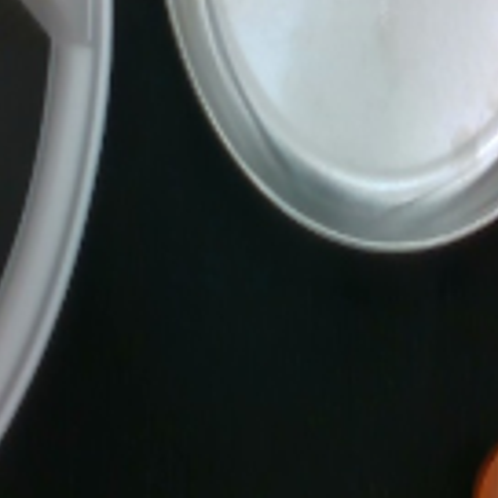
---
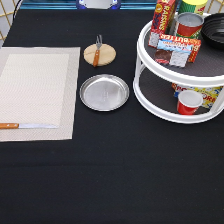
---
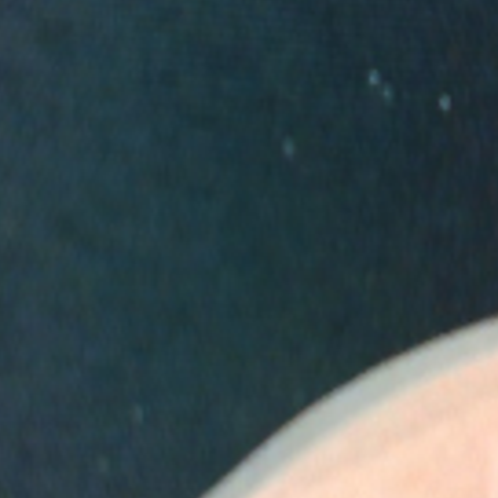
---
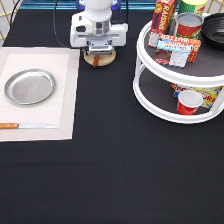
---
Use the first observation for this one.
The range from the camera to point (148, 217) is 32.4 centimetres.
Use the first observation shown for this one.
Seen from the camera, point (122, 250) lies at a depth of 32.4 centimetres.
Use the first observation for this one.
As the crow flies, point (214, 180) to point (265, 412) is 5.8 centimetres.
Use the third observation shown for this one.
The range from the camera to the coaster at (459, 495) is 5.8 centimetres.
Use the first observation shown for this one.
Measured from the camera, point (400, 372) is 32.2 centimetres away.
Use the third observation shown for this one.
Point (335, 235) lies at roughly 6.9 centimetres from the camera.
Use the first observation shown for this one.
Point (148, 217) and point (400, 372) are 9.8 centimetres apart.
